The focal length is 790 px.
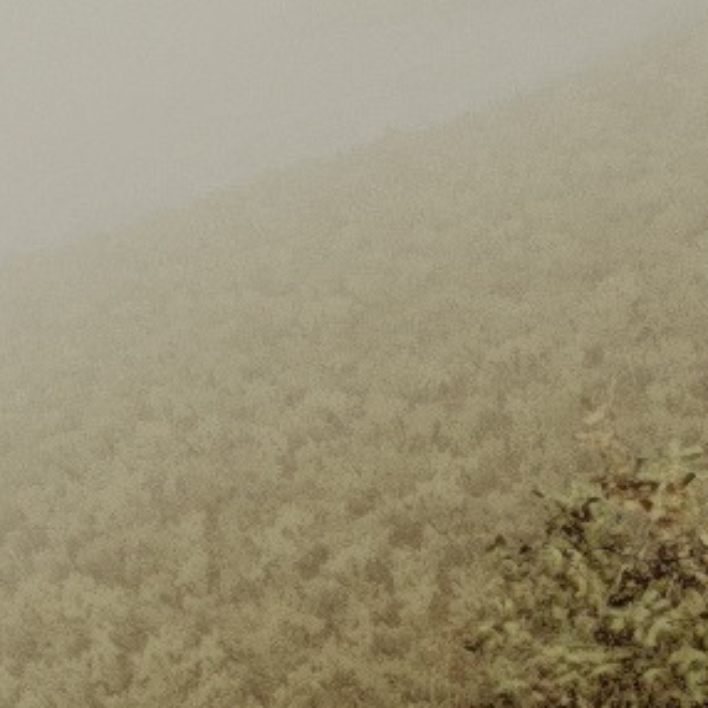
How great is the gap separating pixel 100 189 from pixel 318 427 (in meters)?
18.5

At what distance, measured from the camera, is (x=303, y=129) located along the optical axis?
81.1 ft

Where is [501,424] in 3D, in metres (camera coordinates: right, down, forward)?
(1.63, 0.86, 9.24)

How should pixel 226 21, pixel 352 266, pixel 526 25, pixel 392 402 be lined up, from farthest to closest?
pixel 226 21 > pixel 526 25 > pixel 352 266 > pixel 392 402

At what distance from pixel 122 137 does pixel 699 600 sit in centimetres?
3155

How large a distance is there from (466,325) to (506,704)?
7.02 m

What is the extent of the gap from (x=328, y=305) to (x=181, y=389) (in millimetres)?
2444

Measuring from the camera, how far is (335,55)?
33.0 m

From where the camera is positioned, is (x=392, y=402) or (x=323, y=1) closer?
(x=392, y=402)

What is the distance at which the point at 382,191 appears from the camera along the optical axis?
16.6 metres

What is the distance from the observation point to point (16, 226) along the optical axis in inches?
973

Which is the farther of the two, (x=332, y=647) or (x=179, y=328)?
(x=179, y=328)

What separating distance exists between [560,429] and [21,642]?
608 cm

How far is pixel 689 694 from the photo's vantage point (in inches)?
171

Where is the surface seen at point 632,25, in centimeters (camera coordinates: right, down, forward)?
(698, -808, 2361)

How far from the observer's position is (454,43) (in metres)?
28.5

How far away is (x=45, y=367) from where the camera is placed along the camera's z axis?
1341 centimetres

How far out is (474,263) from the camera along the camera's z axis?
13.2 meters

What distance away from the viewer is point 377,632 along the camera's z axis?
668 cm

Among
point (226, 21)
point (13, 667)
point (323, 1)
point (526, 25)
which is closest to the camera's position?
point (13, 667)

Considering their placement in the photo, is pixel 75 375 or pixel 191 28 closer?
pixel 75 375
